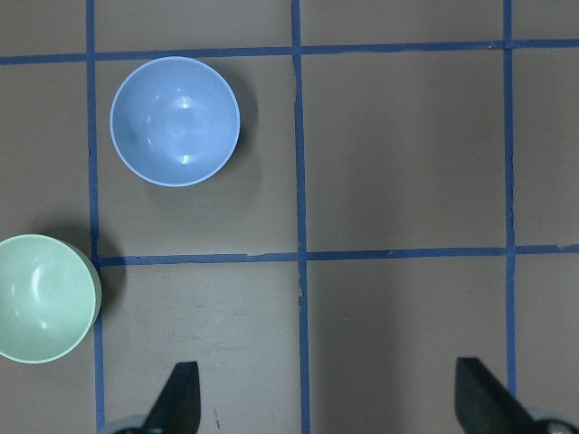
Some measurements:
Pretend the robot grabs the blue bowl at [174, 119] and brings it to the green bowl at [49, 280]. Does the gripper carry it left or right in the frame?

left

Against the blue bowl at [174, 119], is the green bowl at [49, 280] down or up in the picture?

down

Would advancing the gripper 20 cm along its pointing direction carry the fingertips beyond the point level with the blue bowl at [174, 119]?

no

